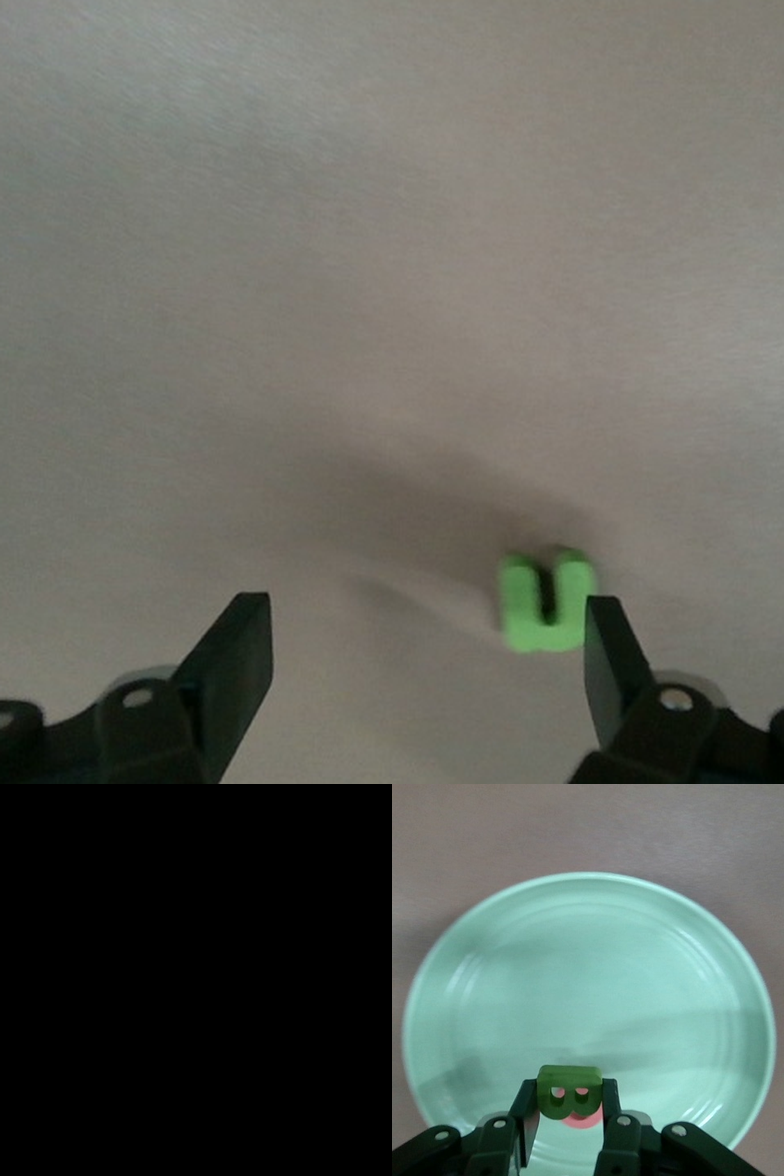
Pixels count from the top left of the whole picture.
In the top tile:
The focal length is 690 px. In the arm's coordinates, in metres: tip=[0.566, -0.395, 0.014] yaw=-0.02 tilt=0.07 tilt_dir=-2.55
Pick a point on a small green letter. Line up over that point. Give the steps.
Small green letter: pixel (548, 635)
Going straight down, the gripper lands at: (435, 608)
Offset right in the picture ≈ 0.030 m
Offset up in the picture ≈ -0.003 m
Picture right, in the arm's axes = (cos(yaw), sin(yaw)) = (cos(-0.02), sin(-0.02)) = (1.000, -0.020)
Picture up, in the arm's axes = (-sin(yaw), cos(yaw)) = (0.020, 1.000)
Move = offset right · picture right + offset up · picture up = 0.030 · (1.000, -0.020) + (-0.003) · (0.020, 1.000) = (0.030, -0.004) m
New position = tip + move = (0.566, -0.395) + (0.030, -0.004) = (0.596, -0.399) m
Distance to move = √(0.030² + (-0.004)²) = 0.030 m
Lined up before moving (within 0.02 m)? 0.030 ≥ 0.02, so no
